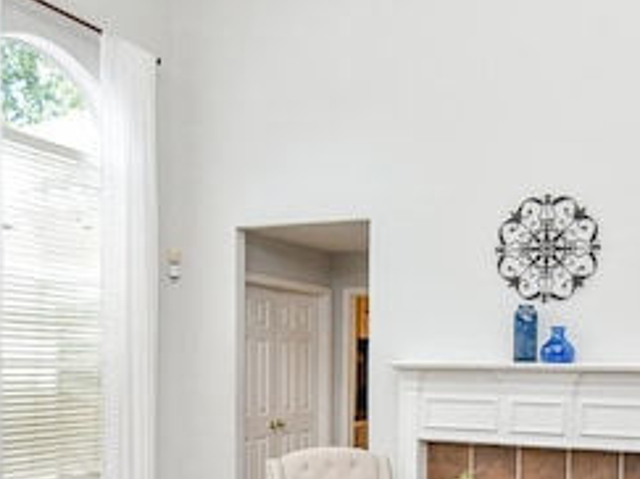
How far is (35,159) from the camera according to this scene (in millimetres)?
5054

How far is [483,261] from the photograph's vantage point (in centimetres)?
469

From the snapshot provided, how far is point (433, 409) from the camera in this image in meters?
4.59

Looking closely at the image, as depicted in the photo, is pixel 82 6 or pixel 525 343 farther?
pixel 82 6

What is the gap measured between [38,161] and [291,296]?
2.16 metres

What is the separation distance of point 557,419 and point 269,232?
253 cm

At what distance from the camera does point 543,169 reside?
457 centimetres

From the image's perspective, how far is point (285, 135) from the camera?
18.2 ft

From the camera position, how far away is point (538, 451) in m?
4.29

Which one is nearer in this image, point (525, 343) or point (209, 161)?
point (525, 343)

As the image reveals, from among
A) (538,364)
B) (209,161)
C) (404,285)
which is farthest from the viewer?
(209,161)

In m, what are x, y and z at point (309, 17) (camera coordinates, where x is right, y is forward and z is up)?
(-0.02, 5.57, 1.40)

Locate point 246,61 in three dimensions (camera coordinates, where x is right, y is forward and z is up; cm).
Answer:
(-44, 579, 115)

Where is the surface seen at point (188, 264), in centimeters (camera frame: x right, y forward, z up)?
(-87, 584, -20)

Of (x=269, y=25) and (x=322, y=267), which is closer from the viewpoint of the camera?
(x=269, y=25)

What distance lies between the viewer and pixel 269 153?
18.4 ft

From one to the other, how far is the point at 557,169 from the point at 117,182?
268cm

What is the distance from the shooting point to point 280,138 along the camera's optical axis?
5.58 m

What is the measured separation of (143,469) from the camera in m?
5.20

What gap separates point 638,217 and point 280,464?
2340 mm

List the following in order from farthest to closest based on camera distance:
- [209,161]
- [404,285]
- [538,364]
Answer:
[209,161]
[404,285]
[538,364]

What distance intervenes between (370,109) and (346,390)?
261 cm

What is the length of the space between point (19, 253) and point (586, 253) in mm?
3167
